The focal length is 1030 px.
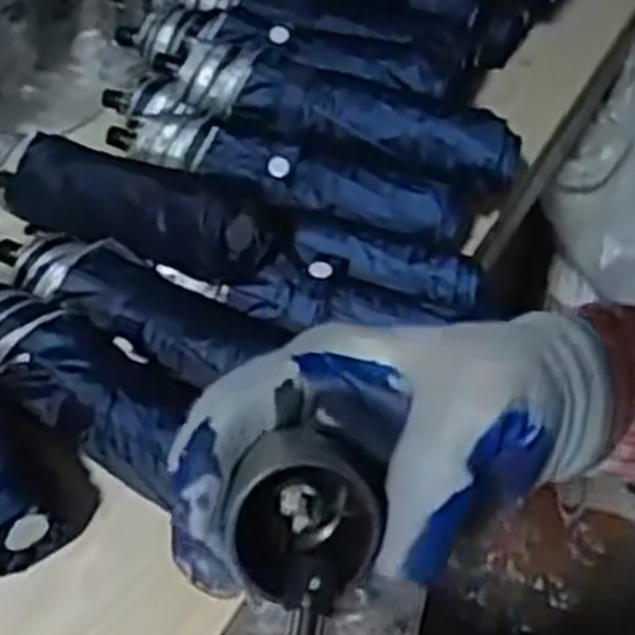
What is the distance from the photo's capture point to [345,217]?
60.2 cm

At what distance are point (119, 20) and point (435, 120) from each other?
25.1 cm

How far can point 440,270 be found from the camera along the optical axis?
1.864ft

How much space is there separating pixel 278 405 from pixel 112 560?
0.192 meters

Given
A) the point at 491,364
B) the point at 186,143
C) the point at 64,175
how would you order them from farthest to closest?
the point at 186,143 > the point at 64,175 > the point at 491,364

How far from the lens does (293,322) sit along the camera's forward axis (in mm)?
543

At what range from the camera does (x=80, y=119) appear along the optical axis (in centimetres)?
68.2

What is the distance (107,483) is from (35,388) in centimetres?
5.7

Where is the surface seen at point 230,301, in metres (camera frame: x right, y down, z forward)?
(-0.046, -0.009, 0.541)

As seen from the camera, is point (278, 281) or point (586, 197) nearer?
point (278, 281)

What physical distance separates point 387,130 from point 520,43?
0.272 m

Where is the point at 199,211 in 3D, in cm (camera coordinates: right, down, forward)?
(-5.9, -5.3, 51.3)

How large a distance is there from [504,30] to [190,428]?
0.589 m

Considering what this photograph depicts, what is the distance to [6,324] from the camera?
1.665 ft

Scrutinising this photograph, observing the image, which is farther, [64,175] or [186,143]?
[186,143]

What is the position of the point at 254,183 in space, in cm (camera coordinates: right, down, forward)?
(-3.7, -8.0, 60.4)

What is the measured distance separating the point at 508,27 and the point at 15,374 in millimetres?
494

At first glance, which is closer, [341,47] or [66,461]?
[66,461]

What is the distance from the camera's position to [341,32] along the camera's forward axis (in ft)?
2.214

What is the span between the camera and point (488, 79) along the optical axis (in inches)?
30.67

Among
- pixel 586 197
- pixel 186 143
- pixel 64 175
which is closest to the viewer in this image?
pixel 64 175

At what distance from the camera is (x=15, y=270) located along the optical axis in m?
0.541

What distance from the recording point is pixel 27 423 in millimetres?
496
